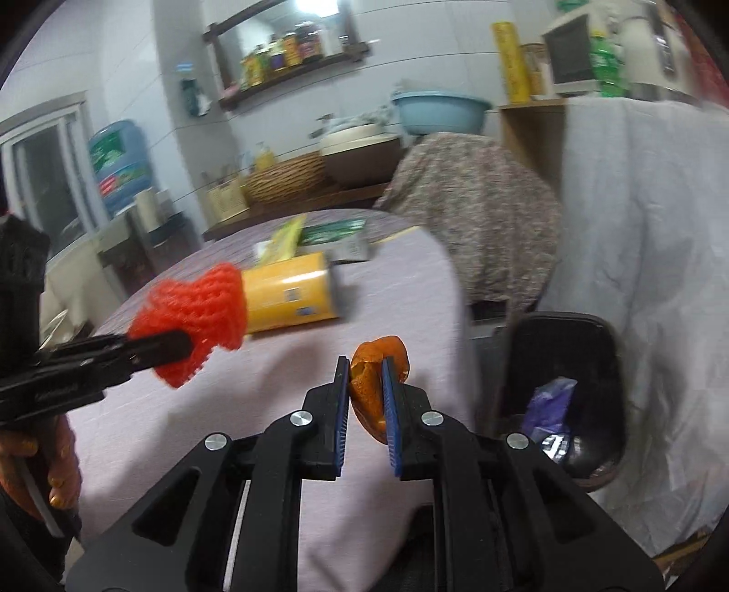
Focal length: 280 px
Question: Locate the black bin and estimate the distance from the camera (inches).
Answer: (570, 392), 17 inches

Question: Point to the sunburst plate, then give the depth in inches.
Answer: No sunburst plate in this image

